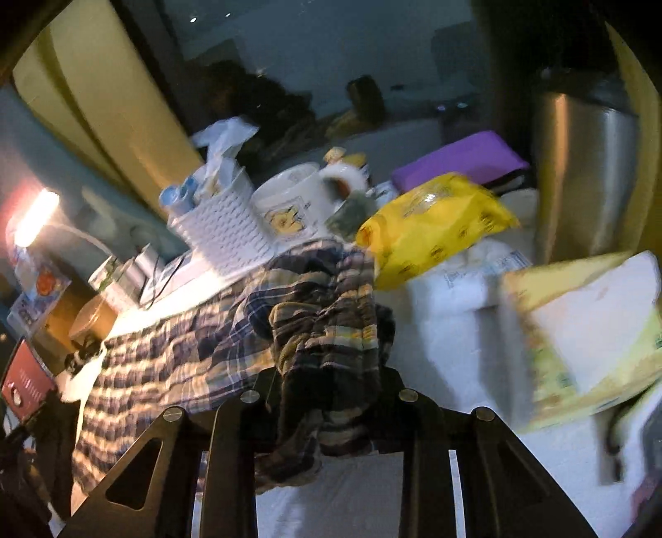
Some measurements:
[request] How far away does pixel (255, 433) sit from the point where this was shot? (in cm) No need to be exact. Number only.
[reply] 7
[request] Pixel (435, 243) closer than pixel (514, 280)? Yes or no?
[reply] no
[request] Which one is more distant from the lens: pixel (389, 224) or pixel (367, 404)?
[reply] pixel (389, 224)
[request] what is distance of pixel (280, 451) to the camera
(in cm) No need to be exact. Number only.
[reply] 7
